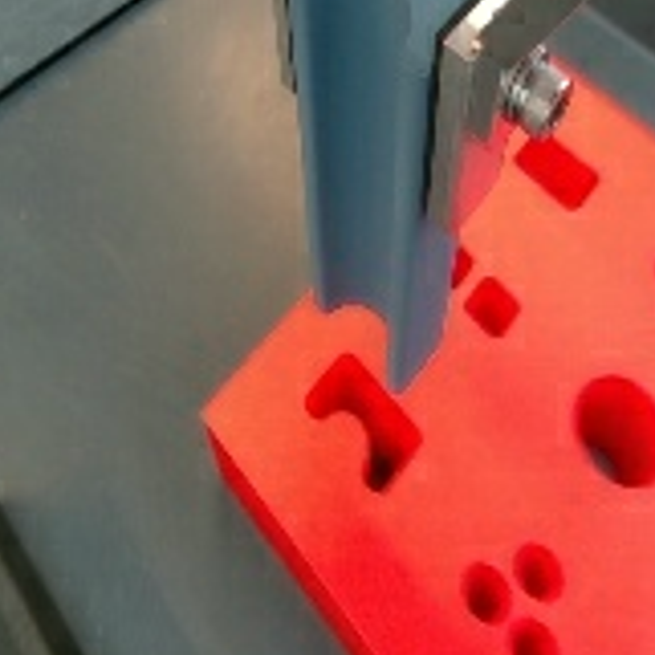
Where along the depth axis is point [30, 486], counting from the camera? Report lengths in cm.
About 29.6 centimetres from the camera.
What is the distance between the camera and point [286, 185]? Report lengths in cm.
Its depth is about 36.0 centimetres.
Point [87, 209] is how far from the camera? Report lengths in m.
Roughly 0.354 metres from the viewpoint.
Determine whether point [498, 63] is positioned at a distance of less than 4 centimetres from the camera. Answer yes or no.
no
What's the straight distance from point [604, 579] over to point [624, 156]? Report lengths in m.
Around 0.156 metres.
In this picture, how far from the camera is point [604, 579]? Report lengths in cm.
Close to 22.6 centimetres.
